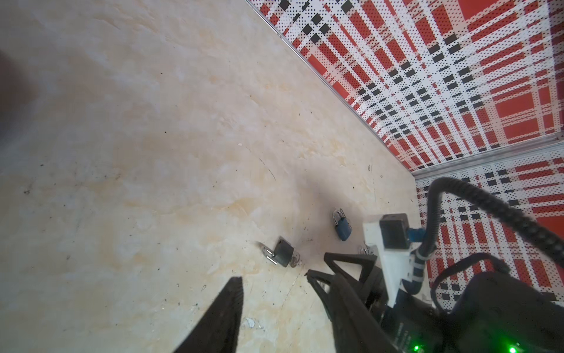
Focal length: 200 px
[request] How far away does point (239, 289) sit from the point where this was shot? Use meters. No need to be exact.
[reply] About 0.09 m.
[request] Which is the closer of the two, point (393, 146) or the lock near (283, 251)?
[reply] The lock near (283, 251).
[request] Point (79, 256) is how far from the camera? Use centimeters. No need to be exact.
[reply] About 19 cm.
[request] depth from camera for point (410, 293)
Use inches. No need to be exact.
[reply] About 9 in.
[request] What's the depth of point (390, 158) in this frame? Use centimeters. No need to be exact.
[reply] About 75 cm.
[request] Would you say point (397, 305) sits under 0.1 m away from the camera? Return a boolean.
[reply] False
